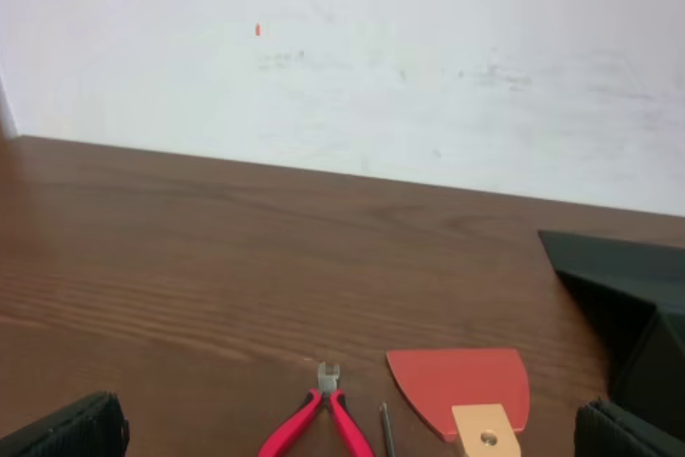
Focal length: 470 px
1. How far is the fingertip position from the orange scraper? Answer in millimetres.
About 231 millimeters.
